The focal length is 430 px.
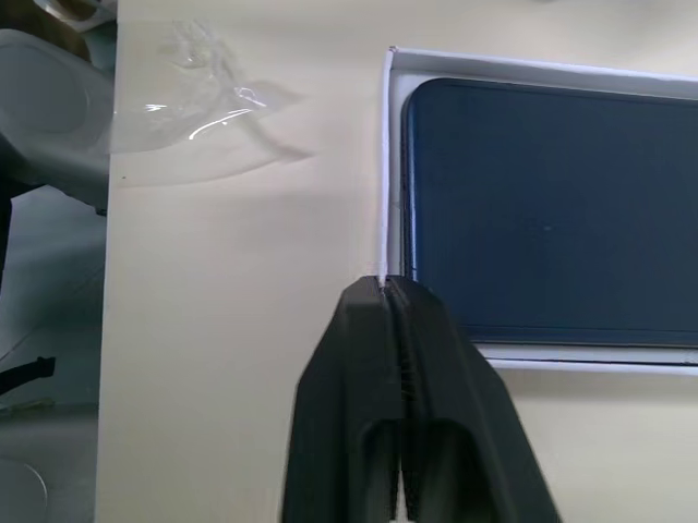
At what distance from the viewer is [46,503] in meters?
0.222

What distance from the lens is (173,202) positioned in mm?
129

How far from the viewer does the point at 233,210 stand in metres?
0.129

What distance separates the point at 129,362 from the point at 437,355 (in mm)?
88

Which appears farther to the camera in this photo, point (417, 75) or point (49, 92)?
point (49, 92)

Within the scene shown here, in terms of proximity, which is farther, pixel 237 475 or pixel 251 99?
pixel 251 99

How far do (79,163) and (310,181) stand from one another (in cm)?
23.4

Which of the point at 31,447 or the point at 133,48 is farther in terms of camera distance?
the point at 31,447

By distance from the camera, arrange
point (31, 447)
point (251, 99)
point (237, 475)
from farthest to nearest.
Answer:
1. point (31, 447)
2. point (251, 99)
3. point (237, 475)

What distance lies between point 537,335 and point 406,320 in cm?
4.7

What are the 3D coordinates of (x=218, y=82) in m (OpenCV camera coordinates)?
(-0.041, -0.059, 0.142)

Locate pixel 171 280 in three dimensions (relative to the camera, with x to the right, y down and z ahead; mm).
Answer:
(-49, 6, 122)

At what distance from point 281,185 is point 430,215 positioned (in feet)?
0.152

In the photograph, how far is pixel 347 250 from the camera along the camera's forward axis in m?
0.122

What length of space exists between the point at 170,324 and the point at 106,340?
0.058 ft

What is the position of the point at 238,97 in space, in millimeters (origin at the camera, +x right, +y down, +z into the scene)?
(-35, -54, 141)

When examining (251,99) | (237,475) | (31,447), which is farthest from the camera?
(31,447)

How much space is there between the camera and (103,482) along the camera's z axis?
106mm

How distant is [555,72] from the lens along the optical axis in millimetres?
142

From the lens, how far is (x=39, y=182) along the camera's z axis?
11.24 inches

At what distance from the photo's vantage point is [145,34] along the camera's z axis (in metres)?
0.147

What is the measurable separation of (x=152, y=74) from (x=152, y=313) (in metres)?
0.081

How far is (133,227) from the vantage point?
0.126 m
